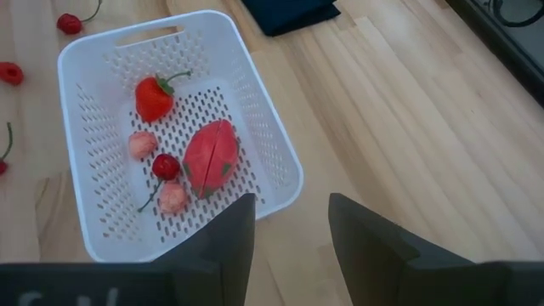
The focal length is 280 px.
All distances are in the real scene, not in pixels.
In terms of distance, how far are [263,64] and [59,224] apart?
0.271 meters

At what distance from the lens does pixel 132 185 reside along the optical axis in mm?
262

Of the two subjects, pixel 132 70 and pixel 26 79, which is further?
pixel 26 79

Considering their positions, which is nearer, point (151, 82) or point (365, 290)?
point (365, 290)

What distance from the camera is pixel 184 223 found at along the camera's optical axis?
0.831 ft

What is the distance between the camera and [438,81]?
34.8cm

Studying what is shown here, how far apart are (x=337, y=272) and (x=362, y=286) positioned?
191mm

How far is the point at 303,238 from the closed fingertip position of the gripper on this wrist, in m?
0.164

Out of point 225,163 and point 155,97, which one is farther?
point 155,97

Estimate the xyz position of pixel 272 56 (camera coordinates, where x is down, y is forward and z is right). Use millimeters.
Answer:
(-123, 344, 3)

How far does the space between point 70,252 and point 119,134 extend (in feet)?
0.379

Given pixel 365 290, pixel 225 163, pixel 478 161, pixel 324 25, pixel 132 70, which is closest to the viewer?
pixel 365 290

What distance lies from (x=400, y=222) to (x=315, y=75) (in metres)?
0.192

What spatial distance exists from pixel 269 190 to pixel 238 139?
6.4cm

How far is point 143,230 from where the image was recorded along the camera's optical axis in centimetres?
24.6

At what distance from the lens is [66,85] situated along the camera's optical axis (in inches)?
8.37

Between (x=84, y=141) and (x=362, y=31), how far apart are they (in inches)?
13.83

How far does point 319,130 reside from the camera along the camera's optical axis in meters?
0.306

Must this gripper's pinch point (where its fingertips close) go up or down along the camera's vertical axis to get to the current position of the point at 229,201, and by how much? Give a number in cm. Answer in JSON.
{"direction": "down", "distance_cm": 2.6}

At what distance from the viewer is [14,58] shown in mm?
318

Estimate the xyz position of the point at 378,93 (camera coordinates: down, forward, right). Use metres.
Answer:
(-0.075, 0.333, 0.132)

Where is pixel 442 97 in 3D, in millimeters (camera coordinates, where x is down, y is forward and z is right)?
(-71, 338, 214)

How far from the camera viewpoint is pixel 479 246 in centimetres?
26.9

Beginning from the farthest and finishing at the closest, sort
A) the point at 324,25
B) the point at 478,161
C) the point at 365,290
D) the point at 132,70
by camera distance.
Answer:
the point at 324,25 → the point at 478,161 → the point at 132,70 → the point at 365,290

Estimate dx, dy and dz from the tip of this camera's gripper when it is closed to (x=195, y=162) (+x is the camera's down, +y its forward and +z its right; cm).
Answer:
(-1.2, 11.8, -7.1)

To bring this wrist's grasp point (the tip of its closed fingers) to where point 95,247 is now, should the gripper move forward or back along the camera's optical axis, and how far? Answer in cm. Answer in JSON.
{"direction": "forward", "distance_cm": 6.0}

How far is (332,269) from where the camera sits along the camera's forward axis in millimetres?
251
